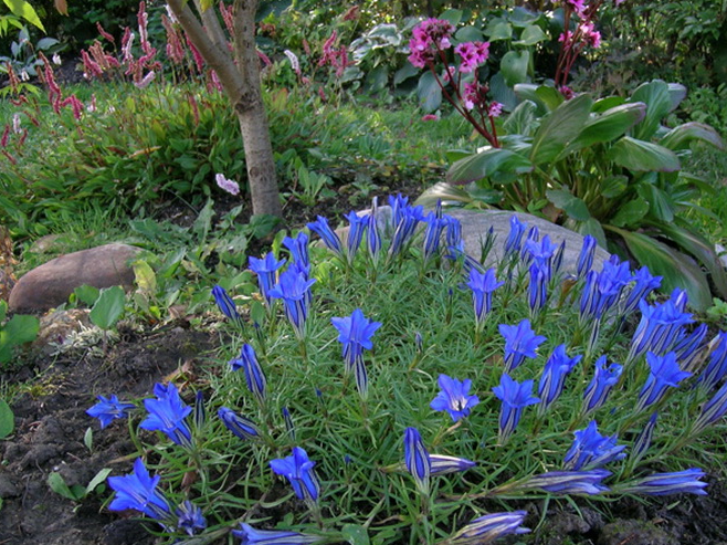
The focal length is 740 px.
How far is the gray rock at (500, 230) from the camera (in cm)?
90.7
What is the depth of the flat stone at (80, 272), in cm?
95.2
